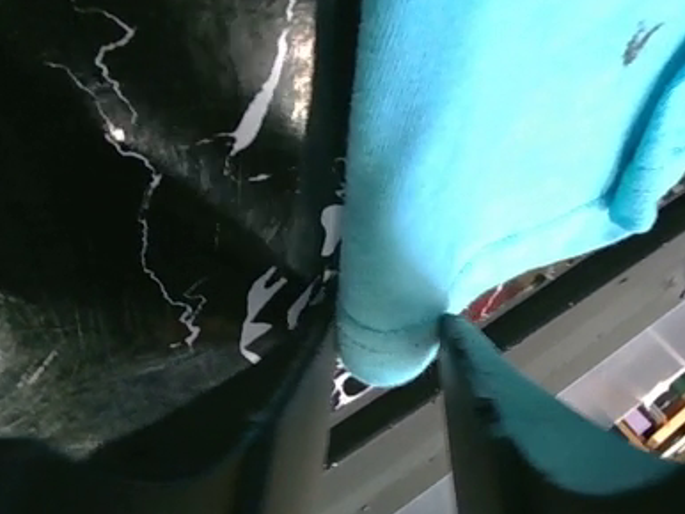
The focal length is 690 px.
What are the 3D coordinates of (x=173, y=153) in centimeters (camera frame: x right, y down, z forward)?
(-2.2, -1.4, 9.1)

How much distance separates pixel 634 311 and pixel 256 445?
31.3 cm

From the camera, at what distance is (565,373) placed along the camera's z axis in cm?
35.0

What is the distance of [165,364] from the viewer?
12.8 cm

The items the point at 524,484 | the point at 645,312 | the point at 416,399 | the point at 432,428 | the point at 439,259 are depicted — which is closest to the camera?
the point at 524,484

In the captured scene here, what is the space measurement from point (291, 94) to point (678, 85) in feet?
0.326

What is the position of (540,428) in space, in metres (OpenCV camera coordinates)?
(0.024, 0.021, 0.083)

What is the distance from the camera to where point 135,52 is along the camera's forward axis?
77mm

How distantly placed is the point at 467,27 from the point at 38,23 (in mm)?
52

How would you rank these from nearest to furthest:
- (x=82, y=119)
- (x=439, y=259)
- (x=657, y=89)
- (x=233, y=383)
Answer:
1. (x=82, y=119)
2. (x=233, y=383)
3. (x=439, y=259)
4. (x=657, y=89)

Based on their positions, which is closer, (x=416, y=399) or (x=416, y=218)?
(x=416, y=218)

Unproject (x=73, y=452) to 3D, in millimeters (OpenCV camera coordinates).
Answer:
(-50, 36, 132)

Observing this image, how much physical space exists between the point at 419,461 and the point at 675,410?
4517mm

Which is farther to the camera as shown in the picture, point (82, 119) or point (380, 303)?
point (380, 303)

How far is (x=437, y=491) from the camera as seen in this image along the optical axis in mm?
376

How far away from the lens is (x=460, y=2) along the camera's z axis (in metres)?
0.088

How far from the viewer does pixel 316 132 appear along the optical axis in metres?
0.105

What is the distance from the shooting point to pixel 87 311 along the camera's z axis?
105 mm

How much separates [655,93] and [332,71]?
3.61 inches

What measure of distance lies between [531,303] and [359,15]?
18.7cm

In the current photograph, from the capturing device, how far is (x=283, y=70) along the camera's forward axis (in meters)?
0.092

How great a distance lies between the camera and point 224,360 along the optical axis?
14.0 cm

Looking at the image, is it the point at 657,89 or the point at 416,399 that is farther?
the point at 416,399
